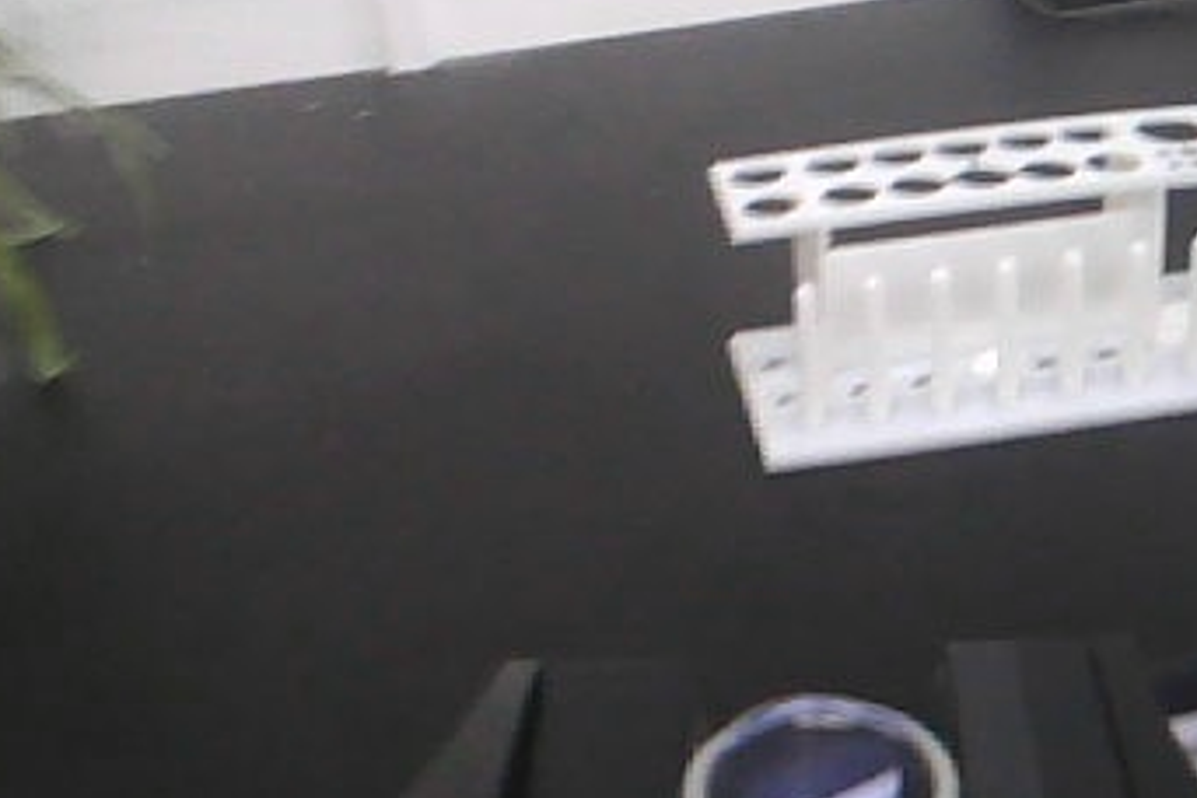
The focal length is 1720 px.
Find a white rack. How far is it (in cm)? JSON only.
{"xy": [1037, 327], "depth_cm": 73.2}
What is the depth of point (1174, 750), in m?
0.105
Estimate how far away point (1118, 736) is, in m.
0.107
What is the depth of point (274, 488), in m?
0.699
